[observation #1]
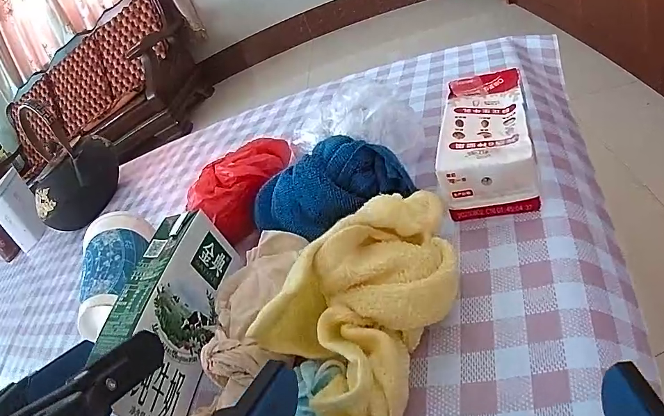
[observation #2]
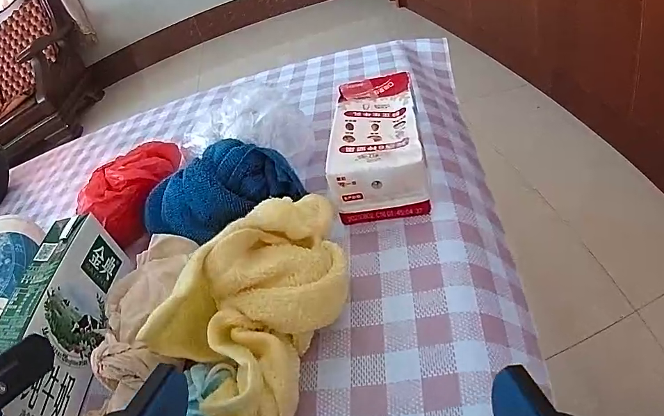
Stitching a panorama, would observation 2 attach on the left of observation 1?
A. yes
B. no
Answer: B. no
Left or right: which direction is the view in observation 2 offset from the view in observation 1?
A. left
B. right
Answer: B. right
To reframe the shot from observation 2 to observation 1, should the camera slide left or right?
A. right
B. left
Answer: B. left
